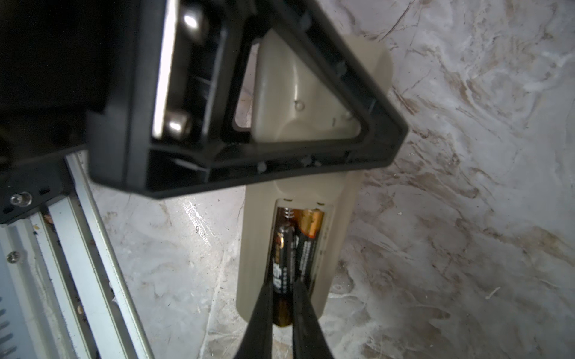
Can you measure the remote control at <258, 248> to the counter at <466, 186>? Report lengths in inches. Format: JSON
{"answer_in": 9.1}
Depth of the remote control at <258, 248> from the viewer? Report lengths in inches. Format: JSON
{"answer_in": 3.5}
Tell me the distance between the camera and the spot at pixel <174, 218>. Report lengths in inches. Format: JSON
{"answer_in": 7.8}
